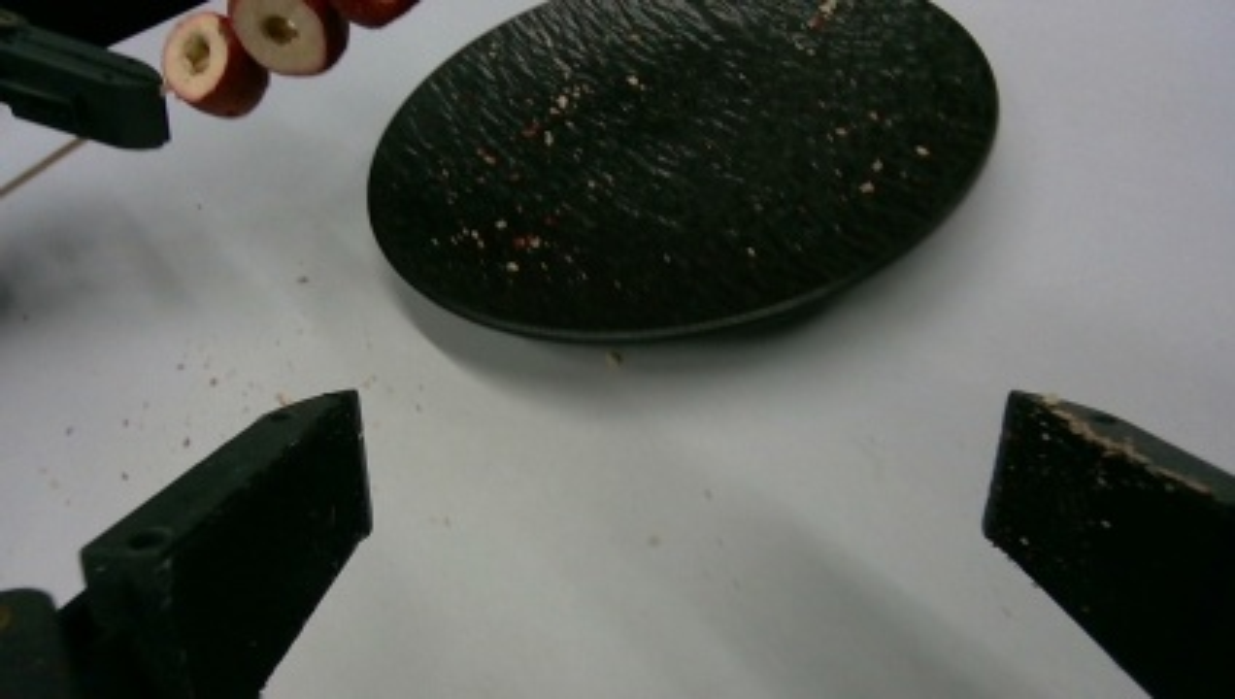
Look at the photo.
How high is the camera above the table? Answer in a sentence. It's 14.4 cm up.
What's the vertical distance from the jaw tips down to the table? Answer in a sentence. The drop is 4.9 cm.
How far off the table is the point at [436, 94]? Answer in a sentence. It's 2.1 cm up.
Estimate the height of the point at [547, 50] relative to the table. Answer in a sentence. Its height is 1.7 cm.
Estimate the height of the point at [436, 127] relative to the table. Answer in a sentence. Its height is 1.8 cm.
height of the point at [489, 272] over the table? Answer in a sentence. Its height is 1.7 cm.
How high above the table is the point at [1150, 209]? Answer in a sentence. Its height is 0.0 cm.
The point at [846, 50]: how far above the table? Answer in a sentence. It's 1.7 cm up.
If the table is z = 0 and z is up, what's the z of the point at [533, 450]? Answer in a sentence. Its height is 0.0 cm.
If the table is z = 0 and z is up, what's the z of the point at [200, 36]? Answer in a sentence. Its height is 7.7 cm.
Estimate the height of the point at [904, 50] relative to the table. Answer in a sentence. It's 2.1 cm up.
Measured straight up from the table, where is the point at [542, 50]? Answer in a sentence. It's 1.7 cm up.
